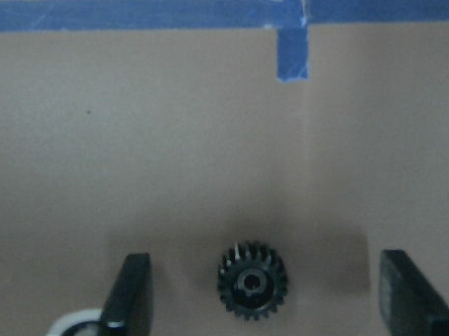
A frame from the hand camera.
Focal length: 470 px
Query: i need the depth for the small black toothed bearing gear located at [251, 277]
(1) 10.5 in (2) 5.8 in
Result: 2
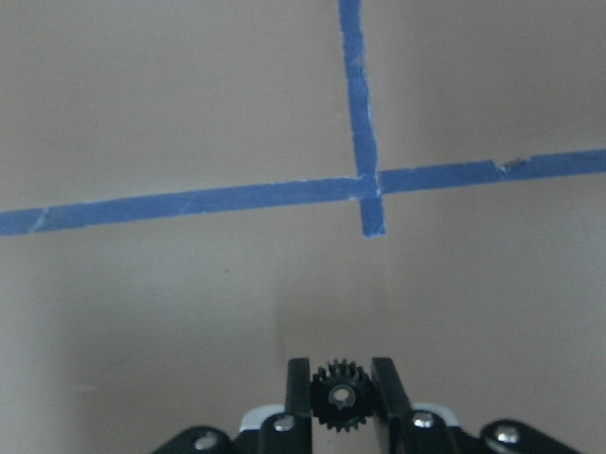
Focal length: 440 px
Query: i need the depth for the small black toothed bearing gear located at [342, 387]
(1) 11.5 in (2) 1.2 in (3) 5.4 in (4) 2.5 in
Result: 3
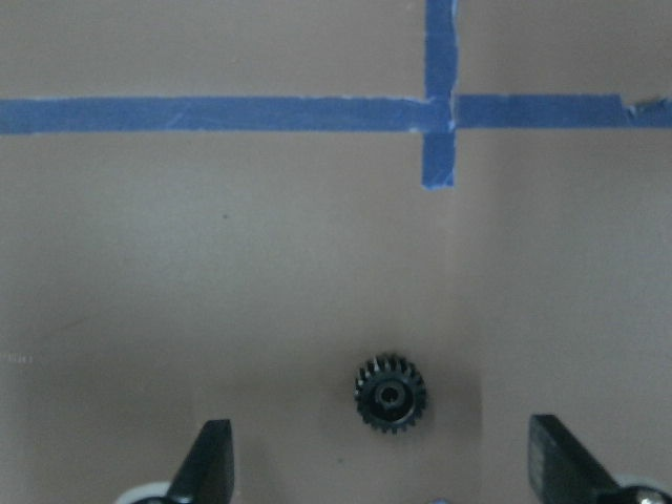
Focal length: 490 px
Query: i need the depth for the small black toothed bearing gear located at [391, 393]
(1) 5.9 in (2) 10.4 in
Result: 1
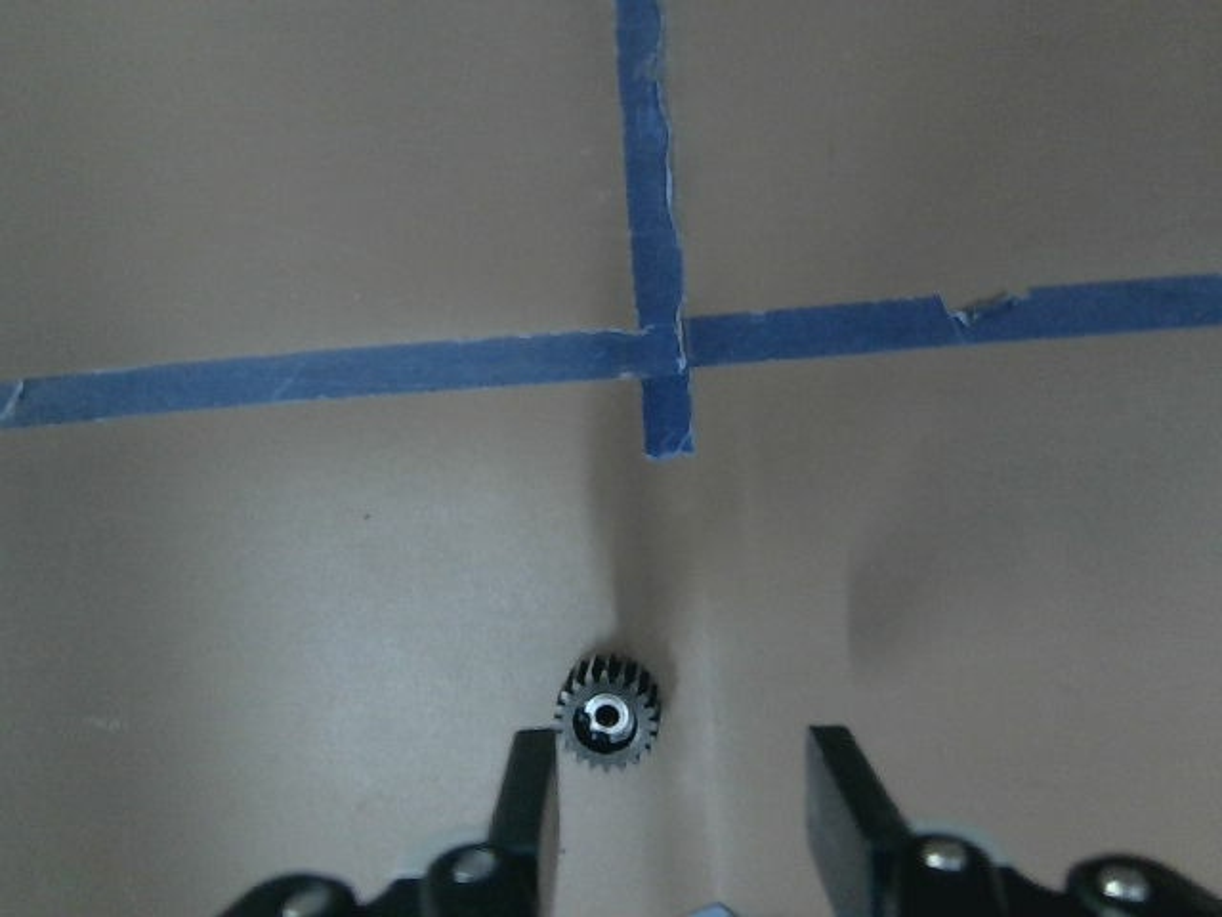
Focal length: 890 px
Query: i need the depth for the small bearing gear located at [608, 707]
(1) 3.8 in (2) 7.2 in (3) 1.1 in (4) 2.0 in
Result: 2
